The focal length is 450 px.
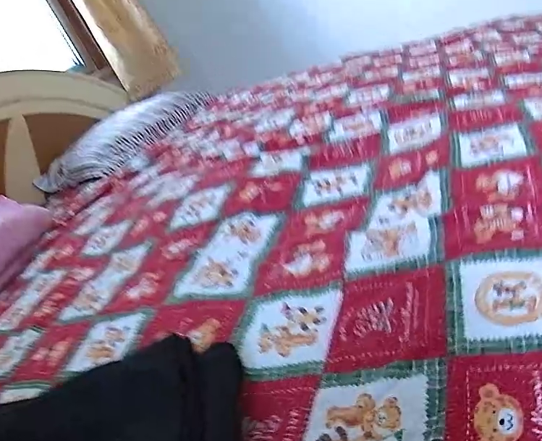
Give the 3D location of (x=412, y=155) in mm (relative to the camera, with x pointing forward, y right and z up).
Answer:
(506, 164, 83)

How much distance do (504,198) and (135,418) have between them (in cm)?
33.9

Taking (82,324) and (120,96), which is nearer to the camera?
(82,324)

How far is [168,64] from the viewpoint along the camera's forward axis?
1853 millimetres

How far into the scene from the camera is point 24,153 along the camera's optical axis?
4.323 feet

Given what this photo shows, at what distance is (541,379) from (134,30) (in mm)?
1979

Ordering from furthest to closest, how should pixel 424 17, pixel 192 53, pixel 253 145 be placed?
pixel 192 53
pixel 424 17
pixel 253 145

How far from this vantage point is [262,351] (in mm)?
309

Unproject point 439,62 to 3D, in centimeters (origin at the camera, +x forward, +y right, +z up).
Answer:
(88.7, 36.2, 36.5)

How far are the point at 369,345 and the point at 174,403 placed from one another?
0.426ft

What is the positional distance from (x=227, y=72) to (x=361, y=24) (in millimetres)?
777

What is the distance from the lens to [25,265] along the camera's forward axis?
79.3 centimetres

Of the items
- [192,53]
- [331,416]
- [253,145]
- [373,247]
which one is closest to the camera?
[331,416]

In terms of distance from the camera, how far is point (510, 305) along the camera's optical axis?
24.7 centimetres

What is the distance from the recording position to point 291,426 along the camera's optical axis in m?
0.24

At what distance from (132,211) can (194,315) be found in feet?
1.34

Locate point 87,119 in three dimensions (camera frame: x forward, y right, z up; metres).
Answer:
(1.586, -0.682, 0.421)

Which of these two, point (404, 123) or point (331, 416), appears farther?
point (404, 123)

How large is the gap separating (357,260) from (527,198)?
162 millimetres

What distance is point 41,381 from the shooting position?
38.8 cm

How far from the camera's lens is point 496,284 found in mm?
269

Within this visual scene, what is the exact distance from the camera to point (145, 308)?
42.0 cm

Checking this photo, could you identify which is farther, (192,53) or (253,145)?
(192,53)
